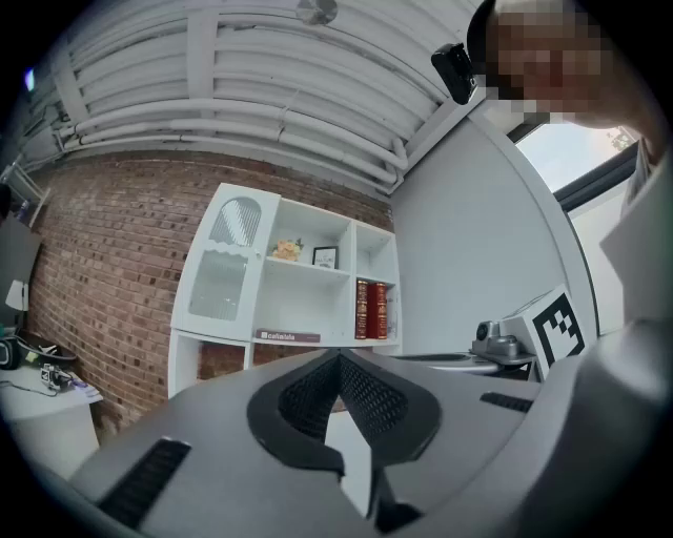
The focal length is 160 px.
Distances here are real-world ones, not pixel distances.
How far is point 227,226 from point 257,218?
0.419ft

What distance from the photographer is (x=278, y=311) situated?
78.0cm

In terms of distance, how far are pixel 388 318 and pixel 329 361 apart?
0.785 metres

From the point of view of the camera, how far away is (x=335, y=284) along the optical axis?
870 millimetres

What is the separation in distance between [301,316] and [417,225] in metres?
1.105

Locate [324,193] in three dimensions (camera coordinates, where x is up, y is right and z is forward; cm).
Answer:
(63.4, -9.9, 123.2)

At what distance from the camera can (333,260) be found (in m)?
0.888

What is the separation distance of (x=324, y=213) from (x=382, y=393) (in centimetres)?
81.7

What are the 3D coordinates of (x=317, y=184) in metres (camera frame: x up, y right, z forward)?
(0.728, -0.163, 1.238)

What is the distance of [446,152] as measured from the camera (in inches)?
36.48

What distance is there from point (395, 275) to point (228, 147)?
159.5 centimetres

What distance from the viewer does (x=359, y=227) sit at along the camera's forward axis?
0.865 metres

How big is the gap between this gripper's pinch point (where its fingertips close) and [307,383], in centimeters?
4.4

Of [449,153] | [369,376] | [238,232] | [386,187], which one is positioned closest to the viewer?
[369,376]

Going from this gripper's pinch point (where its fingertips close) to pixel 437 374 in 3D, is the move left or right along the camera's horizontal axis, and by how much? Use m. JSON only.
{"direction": "right", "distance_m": 0.041}

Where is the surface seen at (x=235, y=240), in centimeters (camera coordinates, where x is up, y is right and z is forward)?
(12.0, -40.0, 56.1)

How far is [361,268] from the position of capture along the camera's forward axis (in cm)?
105.0

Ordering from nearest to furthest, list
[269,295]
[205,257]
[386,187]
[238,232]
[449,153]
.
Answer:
[205,257], [238,232], [269,295], [449,153], [386,187]

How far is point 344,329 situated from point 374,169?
1.188 m

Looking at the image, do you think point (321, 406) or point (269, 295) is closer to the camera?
point (321, 406)

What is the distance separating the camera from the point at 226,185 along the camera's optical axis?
1.973 feet

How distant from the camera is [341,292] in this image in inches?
31.24

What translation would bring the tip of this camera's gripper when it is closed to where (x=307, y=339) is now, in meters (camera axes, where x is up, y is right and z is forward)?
(-0.211, -0.117, 0.458)

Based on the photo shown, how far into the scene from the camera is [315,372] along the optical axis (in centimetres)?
8.4

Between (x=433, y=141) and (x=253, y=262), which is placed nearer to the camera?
(x=253, y=262)

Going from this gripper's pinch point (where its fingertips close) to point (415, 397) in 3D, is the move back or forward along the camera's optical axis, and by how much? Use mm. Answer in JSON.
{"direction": "back", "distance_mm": 62}

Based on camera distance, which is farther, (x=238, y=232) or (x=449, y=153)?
(x=449, y=153)
